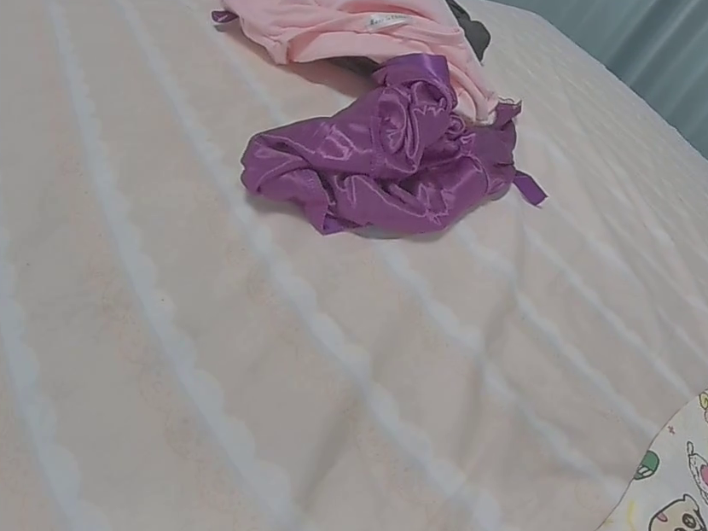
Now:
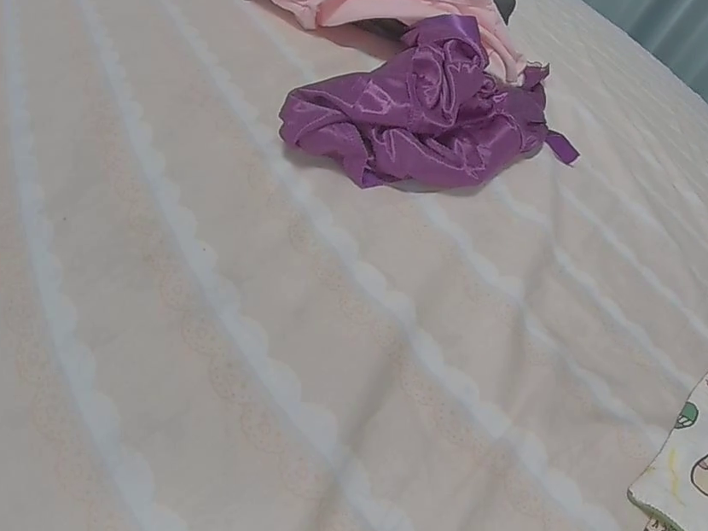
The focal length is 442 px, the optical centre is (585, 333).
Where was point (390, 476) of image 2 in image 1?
out of view
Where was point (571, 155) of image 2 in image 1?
[538, 197]
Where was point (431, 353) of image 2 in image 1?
[386, 408]
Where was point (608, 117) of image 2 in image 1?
[580, 154]
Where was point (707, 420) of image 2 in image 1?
[668, 469]
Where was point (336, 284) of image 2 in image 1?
[293, 337]
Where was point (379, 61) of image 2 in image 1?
[348, 99]
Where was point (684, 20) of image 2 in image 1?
[664, 51]
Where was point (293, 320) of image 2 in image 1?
[249, 375]
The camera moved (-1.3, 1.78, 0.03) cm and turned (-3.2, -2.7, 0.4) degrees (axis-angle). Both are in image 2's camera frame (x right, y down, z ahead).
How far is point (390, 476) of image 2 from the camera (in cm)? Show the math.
Same point in image 1: out of view, so can't triangulate
Depth by eye ≈ 18.5 cm
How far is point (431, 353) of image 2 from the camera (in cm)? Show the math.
Same point in image 1: (386, 408)
Lens distortion: too large to triangulate
Depth by eye ≈ 23.4 cm
